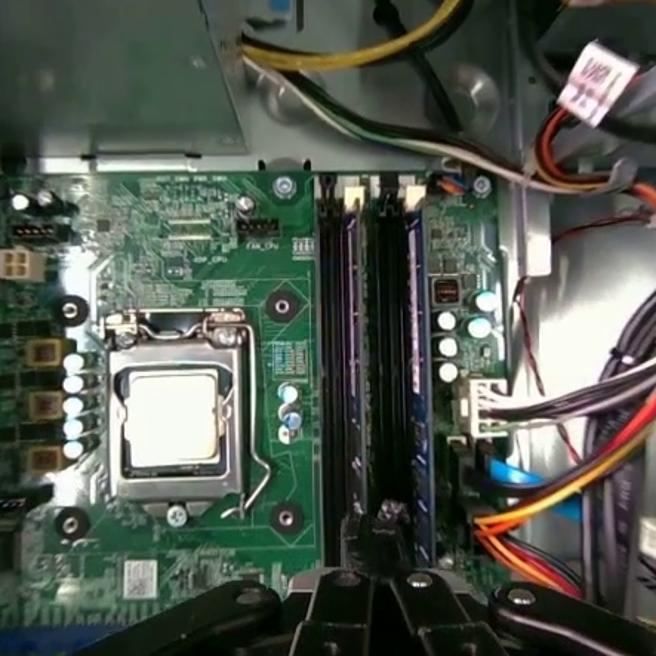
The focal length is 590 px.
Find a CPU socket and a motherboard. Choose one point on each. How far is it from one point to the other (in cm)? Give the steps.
CPU socket: at (178, 379), depth ≈ 20.4 cm
Motherboard: at (141, 382), depth ≈ 20.3 cm
Offset across the image ≈ 1.3 cm
Depth offset = 20.4 - 20.3 = 0.1 cm
Distance = √(offset across the image² + depth offset²) = √(1.3² + 0.1²) = 1.3 cm
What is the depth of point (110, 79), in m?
0.156
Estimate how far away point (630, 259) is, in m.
0.237
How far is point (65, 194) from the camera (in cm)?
21.1
